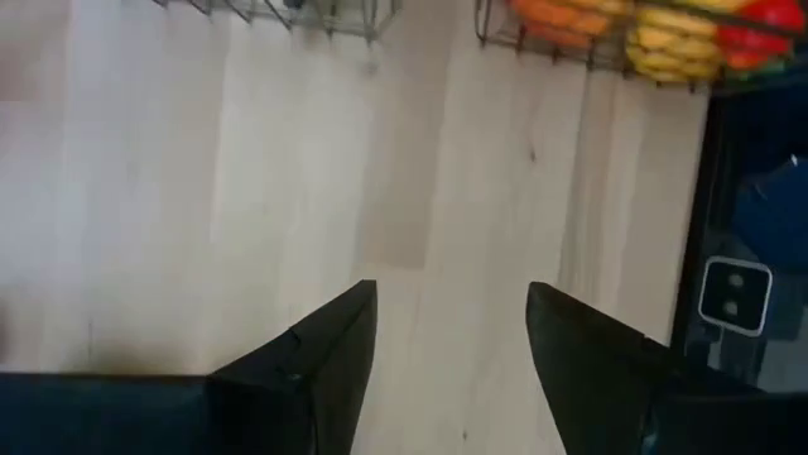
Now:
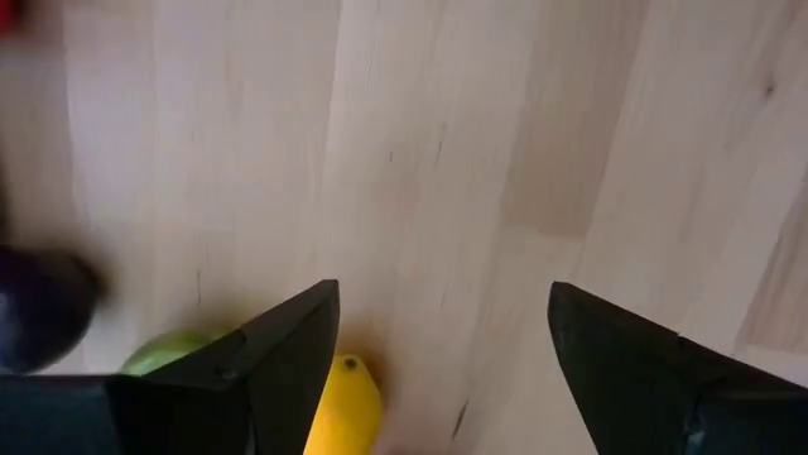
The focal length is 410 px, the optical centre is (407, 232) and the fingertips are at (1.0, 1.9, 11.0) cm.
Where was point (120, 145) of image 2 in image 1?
[21, 211]
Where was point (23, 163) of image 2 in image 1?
out of view
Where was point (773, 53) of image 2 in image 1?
[530, 133]
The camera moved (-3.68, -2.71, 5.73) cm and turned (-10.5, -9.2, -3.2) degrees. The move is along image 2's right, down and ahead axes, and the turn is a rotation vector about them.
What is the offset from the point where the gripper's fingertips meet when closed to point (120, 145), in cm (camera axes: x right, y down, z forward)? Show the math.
Same point in image 1: (21, 211)
Lens distortion: small
Corrected for the turn = (21, 211) rotated by (10.5, 9.2, 3.2) degrees = (125, 123)
Shift in y = 123 - 145 = -22 px
Pixels from centre = 123 - 232 = -109 px
Depth = (focal length * move down - pixels from centre * move ahead) / shift = (410 * (-2.71) - (-109) * 5.73) / (-22) = (-1111.1 - (-624.57)) / (-22) = -486.53 / (-22) = 22.1 cm
Right of the camera ≈ -15.7 cm
Down from the camera ≈ -4.7 cm
From the fingertips = (right, down, depth) - fingertips = (-15.7, -4.7, 22.1) - (1.0, 1.9, 11.0) = (-16.7, -6.6, 11.1) cm
Would the fingertips close on that exact spot? no
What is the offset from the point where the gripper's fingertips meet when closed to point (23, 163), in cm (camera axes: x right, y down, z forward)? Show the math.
Same point in image 1: out of view, so can't triangulate
Depth by eye ≈ 22.5 cm
Right of the camera ≈ -21.4 cm
Down from the camera ≈ -3.8 cm
From the fingertips = (right, down, depth) - fingertips = (-21.4, -3.8, 22.5) - (1.0, 1.9, 11.0) = (-22.4, -5.7, 11.5) cm
Would the fingertips close on that exact spot? no
